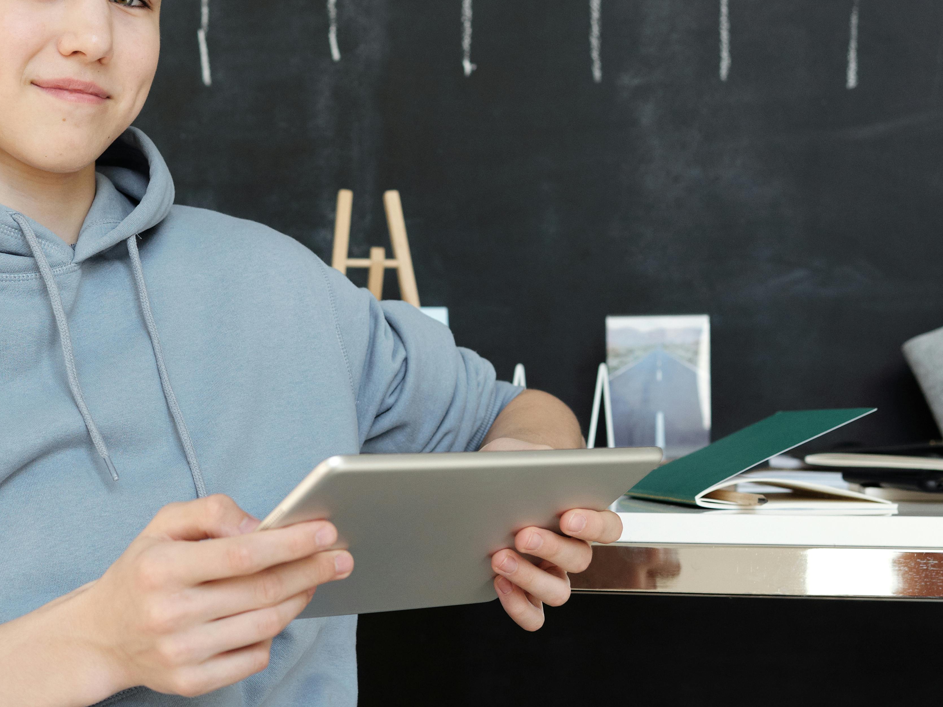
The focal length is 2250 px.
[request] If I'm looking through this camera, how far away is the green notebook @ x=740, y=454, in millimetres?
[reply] 1512mm
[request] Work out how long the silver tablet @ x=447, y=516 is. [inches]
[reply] 9in
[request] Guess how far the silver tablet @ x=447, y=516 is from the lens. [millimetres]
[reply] 1233mm
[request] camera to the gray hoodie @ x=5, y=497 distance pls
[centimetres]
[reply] 137cm
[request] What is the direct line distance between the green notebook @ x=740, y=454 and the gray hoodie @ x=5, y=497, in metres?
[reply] 0.50m
